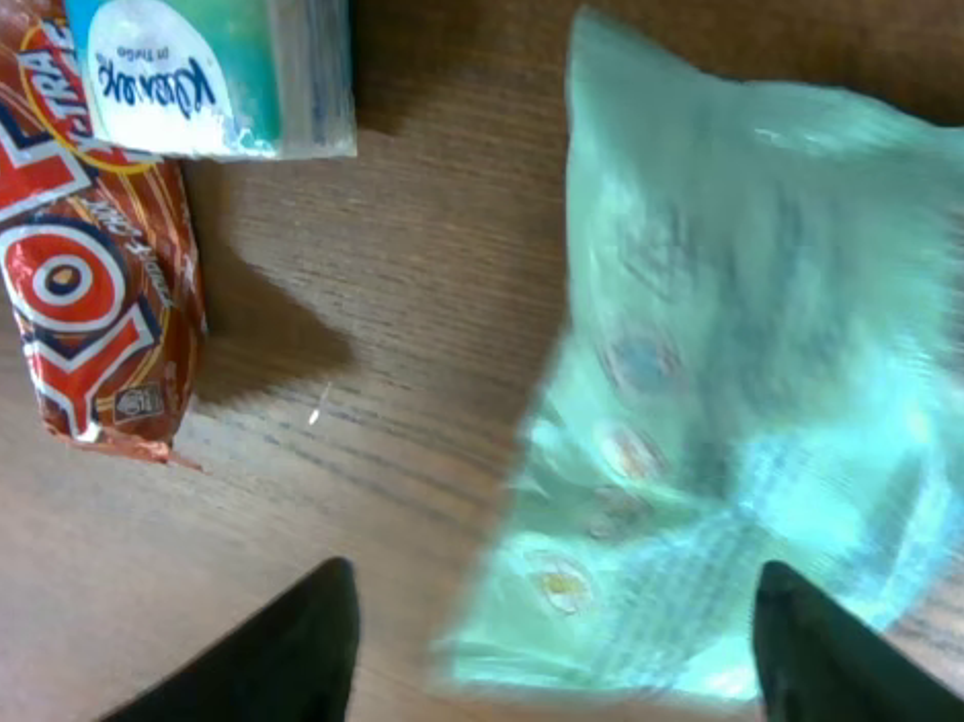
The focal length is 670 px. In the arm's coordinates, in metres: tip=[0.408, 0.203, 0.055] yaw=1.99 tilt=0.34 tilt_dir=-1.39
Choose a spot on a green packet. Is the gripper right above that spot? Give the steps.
Green packet: pixel (833, 251)
Where the gripper would land: (610, 476)
Error right in the image ≈ 0.034 m
Error up in the image ≈ 0.044 m
Image right, in the arm's axes = (cos(yaw), sin(yaw)) = (cos(1.99), sin(1.99)) = (-0.407, 0.913)
Image up, in the arm's axes = (-sin(yaw), cos(yaw)) = (-0.913, -0.407)
Move = error right × image right + error up × image up = 0.034 × (-0.407, 0.913) + 0.044 × (-0.913, -0.407) = (-0.054, 0.013) m
New position = tip + move = (0.408, 0.203) + (-0.054, 0.013) = (0.354, 0.216) m
Length of the move = √((-0.054)² + 0.013²) = 0.056 m
Lined up (within 0.02 m)? 0.056 ≥ 0.02, so no
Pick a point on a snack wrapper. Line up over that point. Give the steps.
Snack wrapper: pixel (95, 249)
Where the gripper would land: (610, 476)
Error right in the image ≈ -0.130 m
Error up in the image ≈ 0.034 m
Image right, in the arm's axes = (cos(yaw), sin(yaw)) = (cos(1.99), sin(1.99)) = (-0.407, 0.913)
Image up, in the arm's axes = (-sin(yaw), cos(yaw)) = (-0.913, -0.407)
Move = error right × image right + error up × image up = -0.130 × (-0.407, 0.913) + 0.034 × (-0.913, -0.407) = (0.022, -0.133) m
New position = tip + move = (0.408, 0.203) + (0.022, -0.133) = (0.430, 0.070) m
Length of the move = √(0.022² + (-0.133)²) = 0.135 m
Lined up to begin with (within 0.02 m)? 0.135 ≥ 0.02, so no
